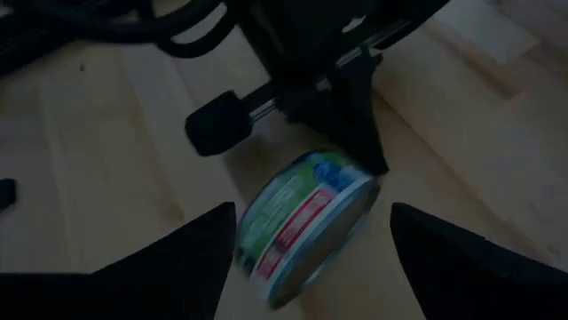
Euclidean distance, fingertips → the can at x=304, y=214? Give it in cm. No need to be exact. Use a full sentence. From the end effector fingertips to the can at x=304, y=214 it is 2 centimetres.
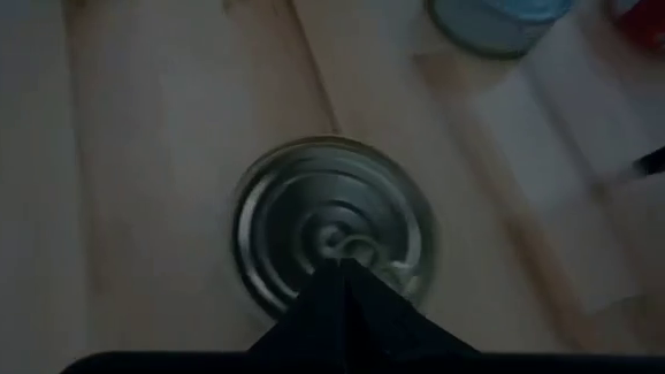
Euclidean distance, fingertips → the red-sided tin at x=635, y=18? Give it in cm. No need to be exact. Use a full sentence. From the end effector fingertips to the red-sided tin at x=635, y=18 it is 32 centimetres.
